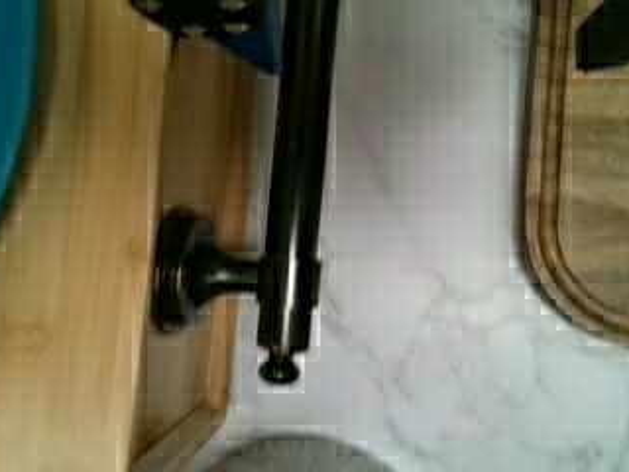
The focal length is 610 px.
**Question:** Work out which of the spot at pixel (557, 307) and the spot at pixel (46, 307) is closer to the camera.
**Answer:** spot at pixel (46, 307)

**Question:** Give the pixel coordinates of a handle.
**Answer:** (293, 177)

